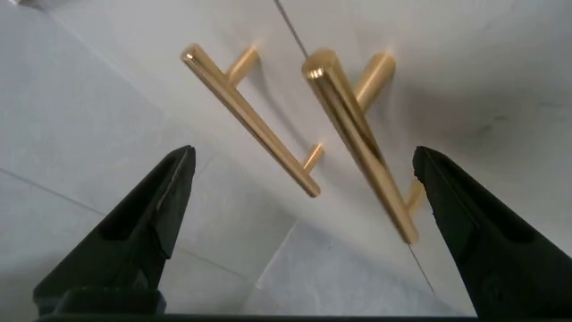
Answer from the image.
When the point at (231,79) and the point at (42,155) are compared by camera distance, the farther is the point at (42,155).
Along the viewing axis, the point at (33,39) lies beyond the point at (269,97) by 0.170 m.
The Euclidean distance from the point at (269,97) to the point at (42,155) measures 0.405 m.
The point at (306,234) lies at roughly 0.855 m from the camera.
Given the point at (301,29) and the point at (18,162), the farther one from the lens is the point at (18,162).
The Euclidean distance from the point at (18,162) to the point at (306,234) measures 0.662 m.
